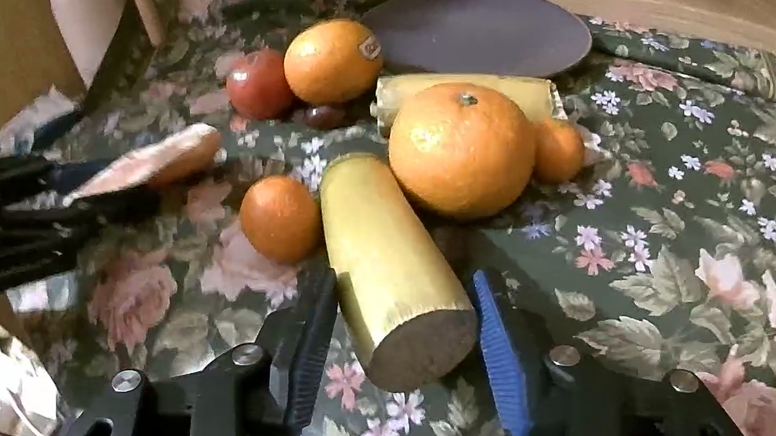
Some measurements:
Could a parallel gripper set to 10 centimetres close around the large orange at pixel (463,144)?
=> Yes
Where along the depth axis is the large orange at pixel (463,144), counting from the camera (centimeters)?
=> About 16.0 centimetres
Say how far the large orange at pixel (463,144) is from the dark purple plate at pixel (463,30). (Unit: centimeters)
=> About 21.8 centimetres
